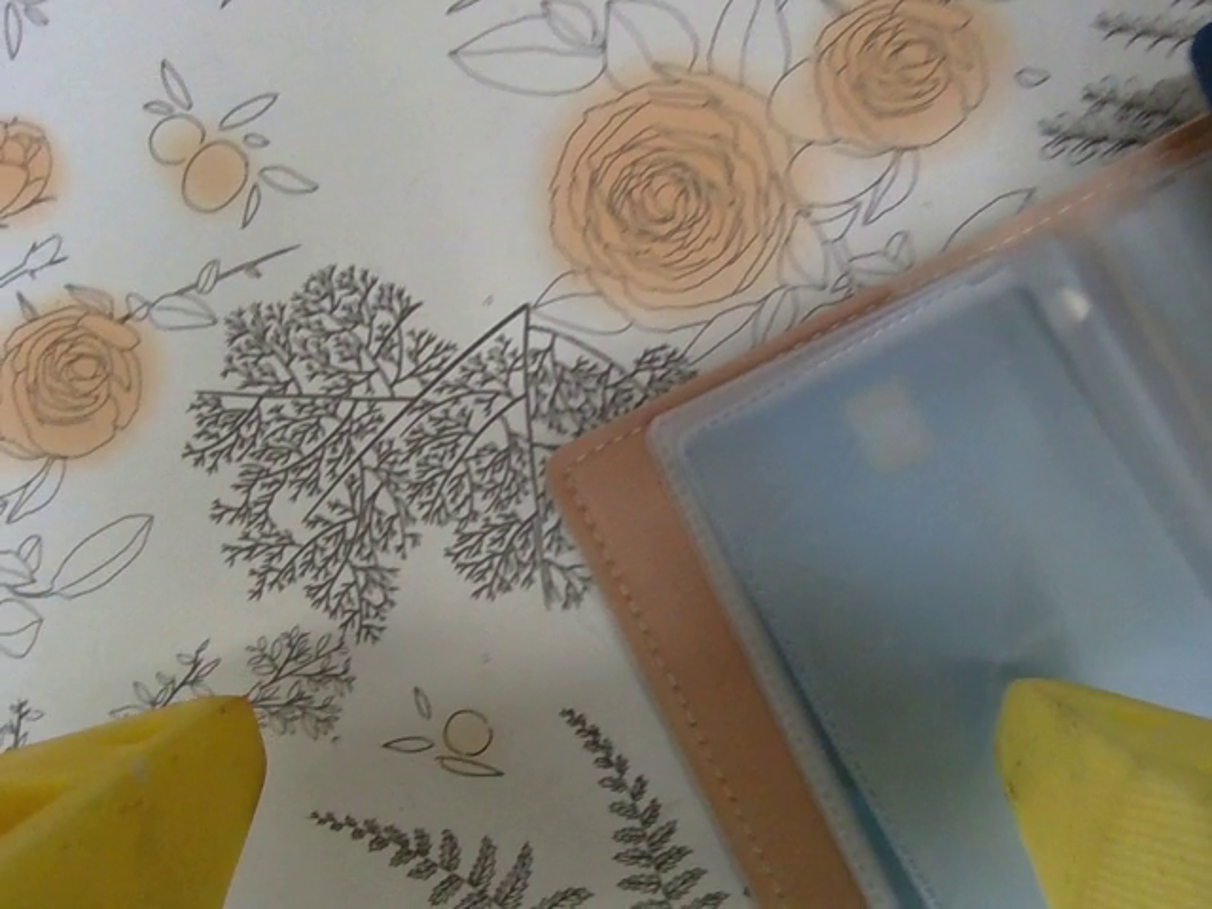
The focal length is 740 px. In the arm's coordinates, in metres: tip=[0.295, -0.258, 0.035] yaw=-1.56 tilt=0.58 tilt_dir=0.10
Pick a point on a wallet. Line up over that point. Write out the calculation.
Wallet: pixel (936, 497)
Spot straight below the gripper: (633, 695)
Error right in the image: about 0.045 m
Error up in the image: about 0.029 m
Image right, in the arm's axes = (cos(yaw), sin(yaw)) = (cos(-1.56), sin(-1.56)) = (0.011, -1.000)
Image up, in the arm's axes = (-sin(yaw), cos(yaw)) = (1.000, 0.011)
Move = error right * image right + error up * image up = 0.045 * (0.011, -1.000) + 0.029 * (1.000, 0.011) = (0.029, -0.045) m
Target = tip + move = (0.295, -0.258) + (0.029, -0.045) = (0.324, -0.303) m
Length of the move = sqrt(0.029^2 + (-0.045)^2) = 0.054 m
Lined up before the move (within 0.02 m)? 0.054 >= 0.02, so no
